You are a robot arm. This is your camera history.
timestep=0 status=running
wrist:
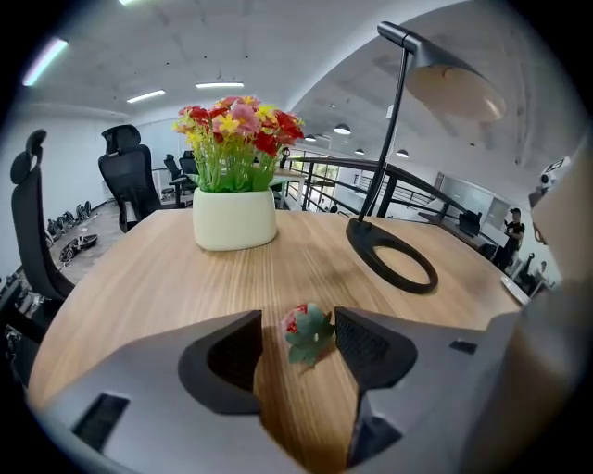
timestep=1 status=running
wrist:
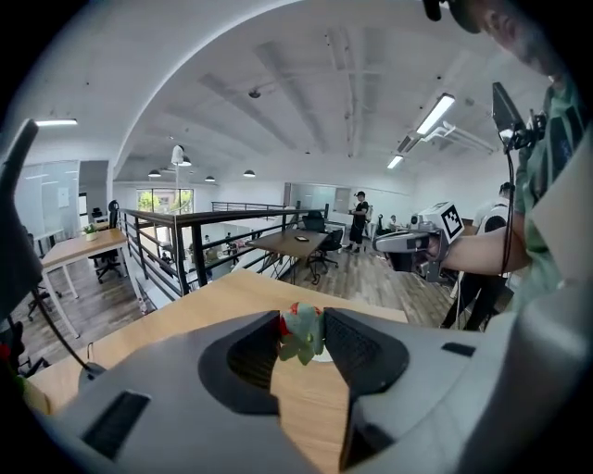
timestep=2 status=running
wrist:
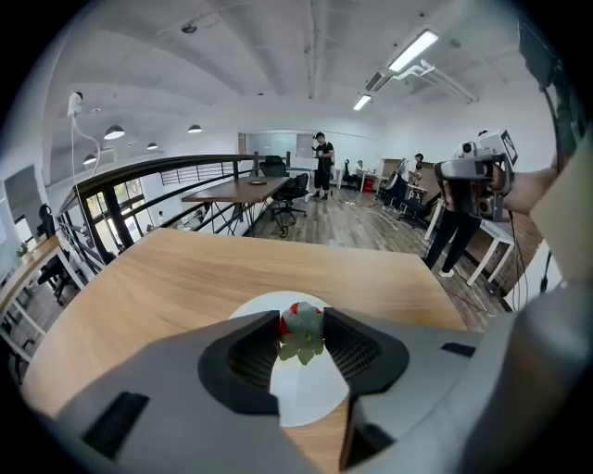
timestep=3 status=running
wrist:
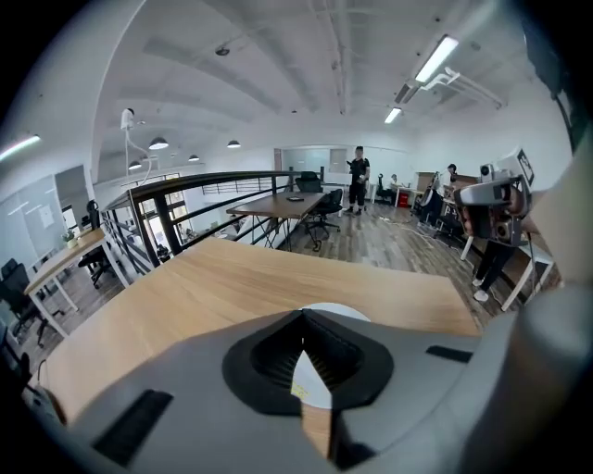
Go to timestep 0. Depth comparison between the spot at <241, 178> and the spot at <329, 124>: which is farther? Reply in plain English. Looks like the spot at <329, 124>.
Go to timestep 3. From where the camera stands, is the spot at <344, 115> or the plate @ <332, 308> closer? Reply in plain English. Closer: the plate @ <332, 308>
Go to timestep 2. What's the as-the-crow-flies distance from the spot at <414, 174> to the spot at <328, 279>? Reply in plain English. My estimate is 393.8 centimetres.
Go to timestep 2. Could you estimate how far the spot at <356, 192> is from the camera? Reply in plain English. Maybe 464.4 centimetres.
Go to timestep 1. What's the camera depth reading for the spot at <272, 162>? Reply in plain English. Somewhere near 590.3 centimetres.
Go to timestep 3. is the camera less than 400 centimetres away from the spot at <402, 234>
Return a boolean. True
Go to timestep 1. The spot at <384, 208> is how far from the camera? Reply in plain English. Estimated at 490.4 centimetres.
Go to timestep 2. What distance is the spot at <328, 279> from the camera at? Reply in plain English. Its depth is about 23.7 centimetres.
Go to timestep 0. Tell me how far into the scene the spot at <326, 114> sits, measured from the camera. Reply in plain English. The spot at <326, 114> sits about 437.6 centimetres away.
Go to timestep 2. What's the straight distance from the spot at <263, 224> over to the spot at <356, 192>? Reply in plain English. roughly 389.8 centimetres
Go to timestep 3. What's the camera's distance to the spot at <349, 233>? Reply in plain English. The spot at <349, 233> sits about 240.5 centimetres away.
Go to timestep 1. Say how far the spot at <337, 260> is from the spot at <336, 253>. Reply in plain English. Somewhere around 49.3 centimetres.
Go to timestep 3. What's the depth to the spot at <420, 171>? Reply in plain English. Roughly 354.3 centimetres.
